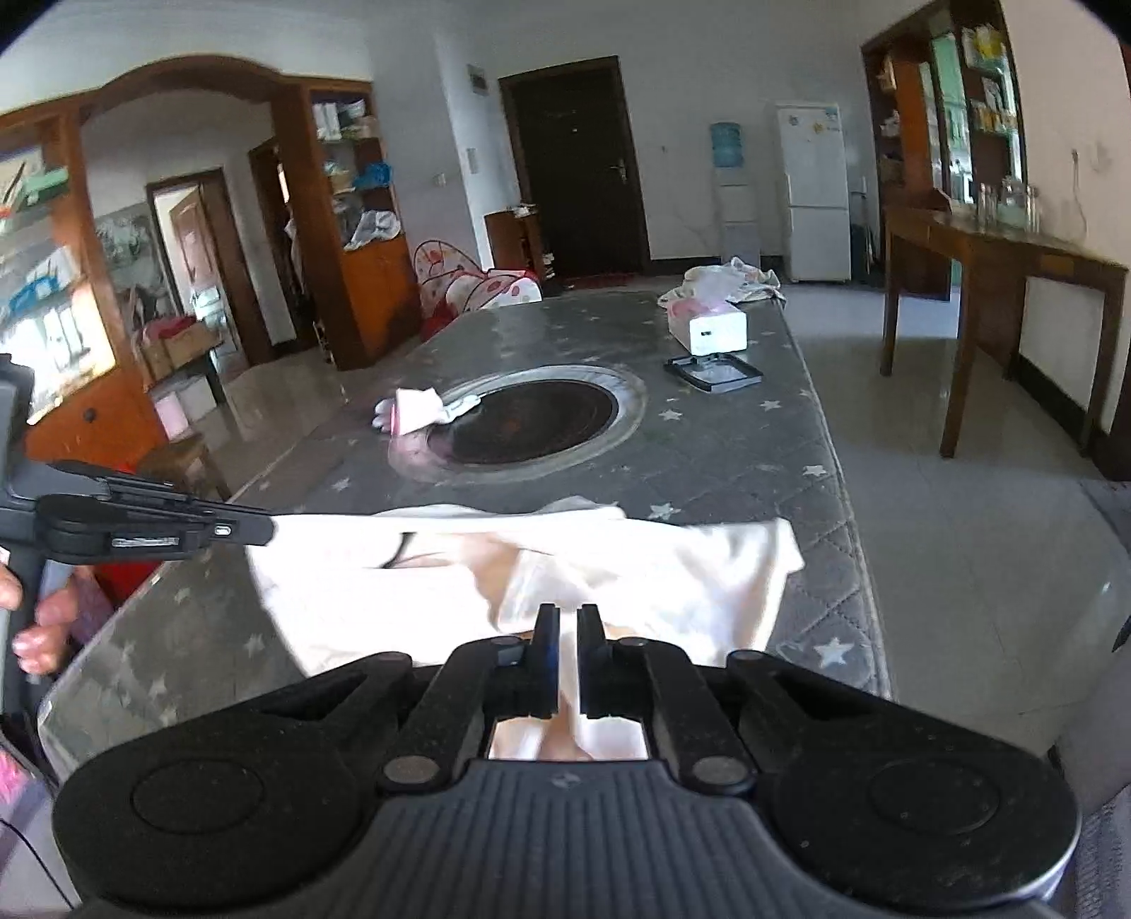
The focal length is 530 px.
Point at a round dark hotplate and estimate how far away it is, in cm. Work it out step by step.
Location: (520, 423)
Endpoints: (428, 446), (616, 399)
Size in the image = √((616 - 428)² + (446 - 399)²) = 194 px
Real size ≈ 23.5 cm
Distance = focal length · real size / size in the image = 530 · 23.5 / 194 = 64.2 cm
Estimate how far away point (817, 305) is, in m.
3.010
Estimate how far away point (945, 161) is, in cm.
245.0
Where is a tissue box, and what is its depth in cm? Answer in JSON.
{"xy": [700, 326], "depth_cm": 67.5}
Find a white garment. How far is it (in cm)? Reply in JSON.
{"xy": [473, 575], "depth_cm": 33.8}
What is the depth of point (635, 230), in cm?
412.9
